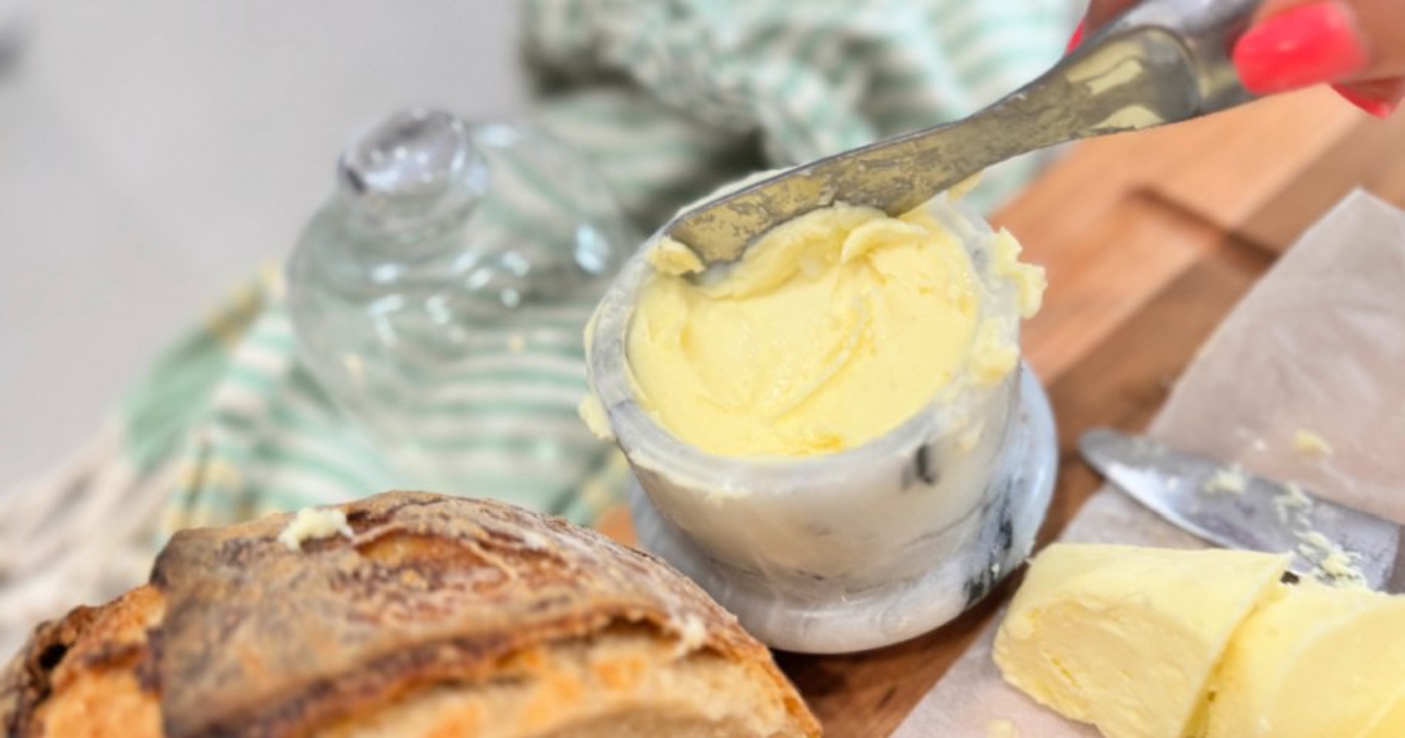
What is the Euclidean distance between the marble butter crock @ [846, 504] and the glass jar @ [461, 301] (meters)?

About 0.196 m

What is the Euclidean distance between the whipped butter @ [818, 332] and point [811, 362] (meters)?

About 0.008 m

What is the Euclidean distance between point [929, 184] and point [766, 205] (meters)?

About 0.035 m

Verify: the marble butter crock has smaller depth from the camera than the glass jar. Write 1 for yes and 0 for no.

1

